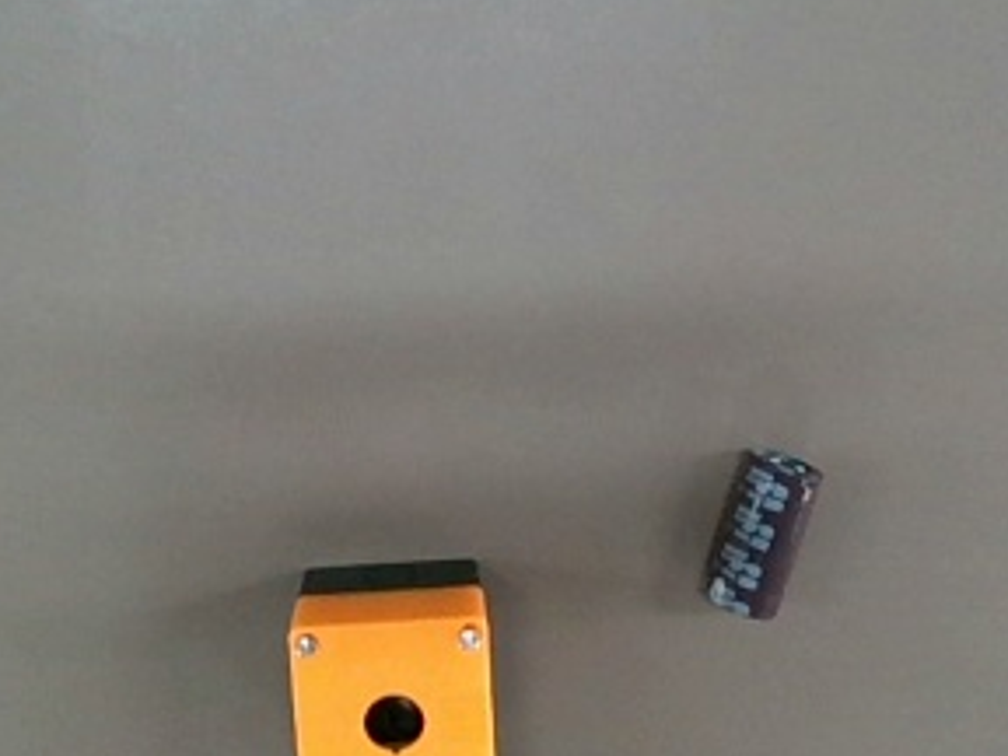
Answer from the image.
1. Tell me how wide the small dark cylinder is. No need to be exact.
Approximately 0.03m
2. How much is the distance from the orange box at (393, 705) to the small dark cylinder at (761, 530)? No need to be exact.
Approximately 0.16m
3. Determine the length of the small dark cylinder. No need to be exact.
Approximately 0.07m
